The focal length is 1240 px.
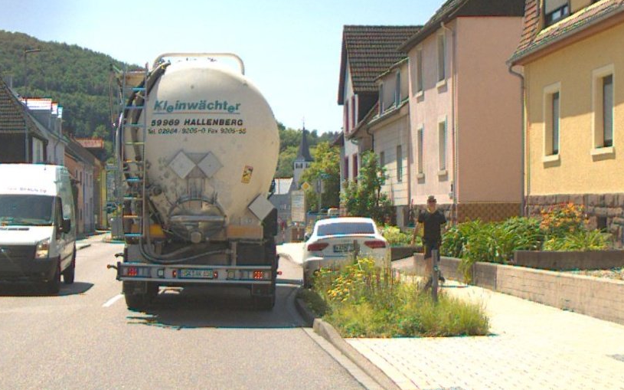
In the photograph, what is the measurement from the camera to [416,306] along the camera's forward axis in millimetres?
15951

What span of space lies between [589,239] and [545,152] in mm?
6506

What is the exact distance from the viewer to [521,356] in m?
12.9

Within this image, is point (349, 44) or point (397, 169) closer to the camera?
point (397, 169)

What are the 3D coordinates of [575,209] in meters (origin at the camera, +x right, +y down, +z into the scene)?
(4.94, 0.27, 23.74)

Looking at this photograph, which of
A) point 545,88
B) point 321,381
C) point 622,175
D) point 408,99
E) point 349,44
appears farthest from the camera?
point 349,44

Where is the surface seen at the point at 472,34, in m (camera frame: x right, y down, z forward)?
(5.06, -4.85, 39.86)

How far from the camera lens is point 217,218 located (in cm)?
1769

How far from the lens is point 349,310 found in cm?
1699

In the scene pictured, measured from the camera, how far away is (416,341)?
575 inches

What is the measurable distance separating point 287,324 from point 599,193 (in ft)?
34.7

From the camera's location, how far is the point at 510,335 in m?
15.2

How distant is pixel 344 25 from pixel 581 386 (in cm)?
5540

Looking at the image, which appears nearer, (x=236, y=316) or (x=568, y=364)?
(x=568, y=364)

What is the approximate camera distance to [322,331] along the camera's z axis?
1637cm

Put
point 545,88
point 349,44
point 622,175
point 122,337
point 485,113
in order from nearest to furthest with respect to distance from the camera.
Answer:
point 122,337 → point 622,175 → point 545,88 → point 485,113 → point 349,44

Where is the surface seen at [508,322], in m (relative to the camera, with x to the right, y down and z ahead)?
(2.63, 1.64, 16.81)

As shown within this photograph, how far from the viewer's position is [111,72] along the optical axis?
59.4ft

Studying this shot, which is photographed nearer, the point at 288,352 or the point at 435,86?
the point at 288,352

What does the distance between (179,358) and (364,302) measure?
186 inches

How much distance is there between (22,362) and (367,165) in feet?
132

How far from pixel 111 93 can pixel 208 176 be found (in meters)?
1.88

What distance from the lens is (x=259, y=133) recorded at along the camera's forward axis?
59.9 feet
